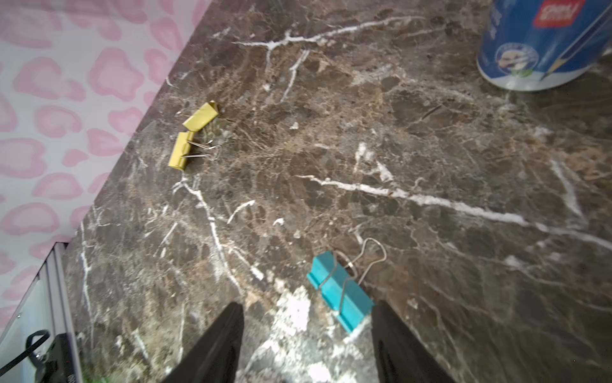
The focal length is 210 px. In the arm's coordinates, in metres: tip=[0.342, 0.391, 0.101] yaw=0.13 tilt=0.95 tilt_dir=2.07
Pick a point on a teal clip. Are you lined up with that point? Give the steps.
Teal clip: at (345, 297)
Going straight down, the gripper lands at: (349, 305)
Gap right in the image ≈ -0.003 m
Gap up in the image ≈ 0.005 m
Image right, in the arm's axes = (cos(yaw), sin(yaw)) = (cos(0.13), sin(0.13)) = (0.992, 0.130)
Image up, in the arm's axes = (-sin(yaw), cos(yaw)) = (-0.130, 0.992)
Move = gap right · image right + gap up · image up = -0.003 · (0.992, 0.130) + 0.005 · (-0.130, 0.992) = (-0.004, 0.005) m
Goal = tip + move = (0.342, 0.391) + (-0.004, 0.005) = (0.338, 0.396) m
Length of the move = √((-0.004)² + 0.005²) = 0.006 m
Lined up (within 0.02 m)? 0.006 < 0.02, so yes
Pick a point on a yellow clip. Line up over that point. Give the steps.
Yellow clip: at (207, 112)
Going straight down, the gripper lands at: (349, 305)
Gap right in the image ≈ -0.190 m
Gap up in the image ≈ 0.231 m
Image right, in the arm's axes = (cos(yaw), sin(yaw)) = (cos(0.13), sin(0.13)) = (0.992, 0.130)
Image up, in the arm's axes = (-sin(yaw), cos(yaw)) = (-0.130, 0.992)
Move = gap right · image right + gap up · image up = -0.190 · (0.992, 0.130) + 0.231 · (-0.130, 0.992) = (-0.219, 0.204) m
Goal = tip + move = (0.342, 0.391) + (-0.219, 0.204) = (0.123, 0.595) m
Length of the move = √((-0.219)² + 0.204²) = 0.299 m
Lined up already (within 0.02 m)? 0.299 ≥ 0.02, so no
